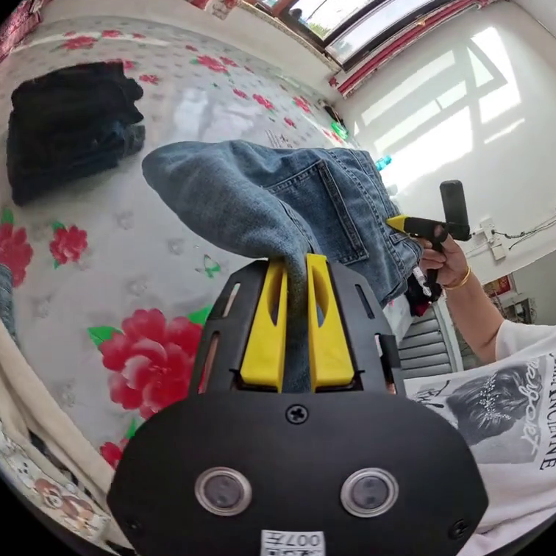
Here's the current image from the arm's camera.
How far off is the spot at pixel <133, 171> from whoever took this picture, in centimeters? 37.1 centimeters
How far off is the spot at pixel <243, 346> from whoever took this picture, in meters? 0.074 meters
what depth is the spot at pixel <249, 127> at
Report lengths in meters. 0.686 meters
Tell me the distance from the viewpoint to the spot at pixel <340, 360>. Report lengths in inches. 2.7 inches
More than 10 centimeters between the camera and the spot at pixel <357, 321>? No
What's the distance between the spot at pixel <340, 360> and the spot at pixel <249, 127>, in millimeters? 888 millimeters
